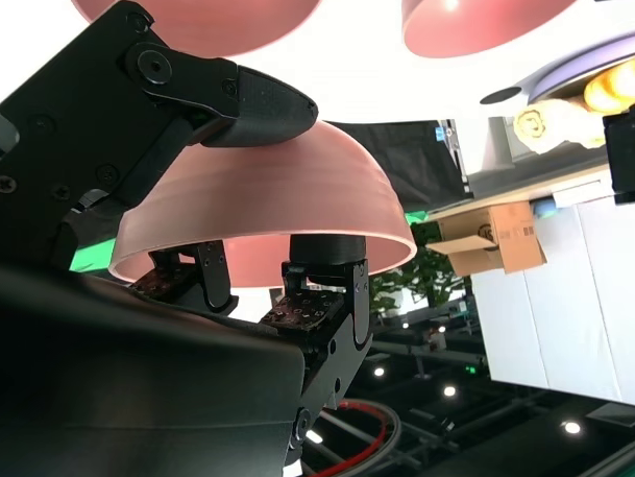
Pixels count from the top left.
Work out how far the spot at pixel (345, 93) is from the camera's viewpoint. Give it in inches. around 19.0 inches
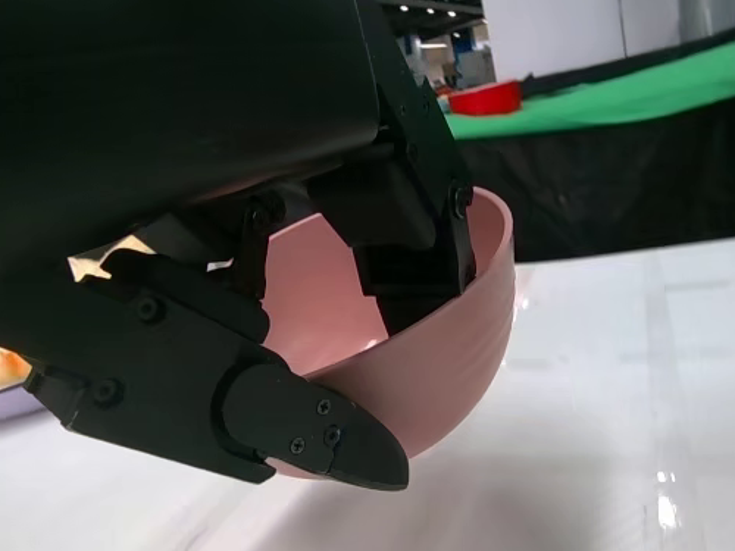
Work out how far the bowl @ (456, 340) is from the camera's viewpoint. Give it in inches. around 5.5 inches
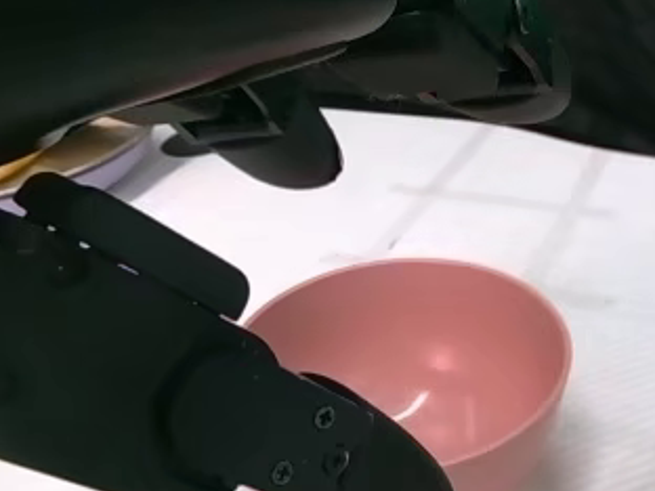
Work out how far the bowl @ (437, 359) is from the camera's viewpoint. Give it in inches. around 12.7 inches
